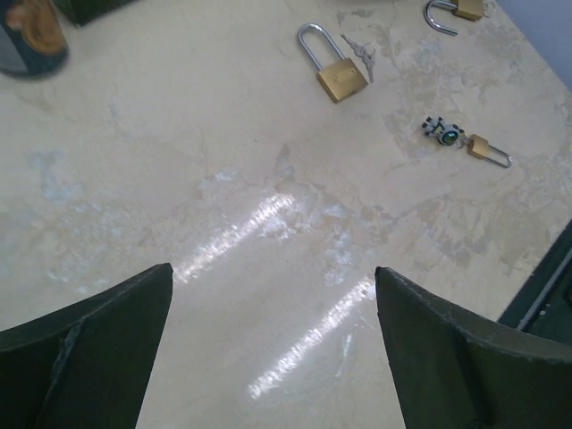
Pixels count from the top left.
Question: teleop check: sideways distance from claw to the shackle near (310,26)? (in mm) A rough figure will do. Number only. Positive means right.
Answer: 37

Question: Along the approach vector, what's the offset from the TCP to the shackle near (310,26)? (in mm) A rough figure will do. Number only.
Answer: 429

